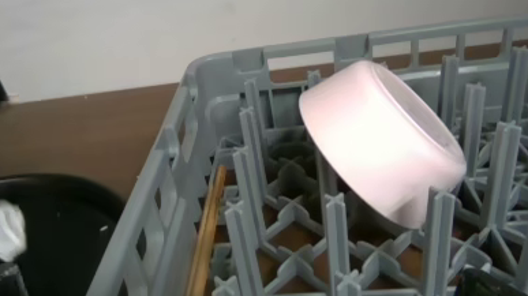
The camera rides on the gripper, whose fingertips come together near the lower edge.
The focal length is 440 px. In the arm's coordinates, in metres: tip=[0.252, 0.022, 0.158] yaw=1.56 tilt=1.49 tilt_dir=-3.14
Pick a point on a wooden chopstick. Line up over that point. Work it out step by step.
Wooden chopstick: pixel (203, 265)
Going straight down, the gripper lands: below the image
Gap right in the image ~ -0.047 m
Gap up in the image ~ 0.147 m
Image right, in the arm's axes = (cos(yaw), sin(yaw)) = (cos(1.56), sin(1.56)) = (0.011, 1.000)
Image up, in the arm's axes = (-sin(yaw), cos(yaw)) = (-1.000, 0.011)
Move = gap right * image right + gap up * image up = -0.047 * (0.011, 1.000) + 0.147 * (-1.000, 0.011) = (-0.148, -0.045) m
Target = tip + move = (0.252, 0.022) + (-0.148, -0.045) = (0.104, -0.023) m
Length of the move = sqrt((-0.148)**2 + (-0.045)**2) = 0.155 m
Lined up to begin with (within 0.02 m)? 0.155 >= 0.02, so no
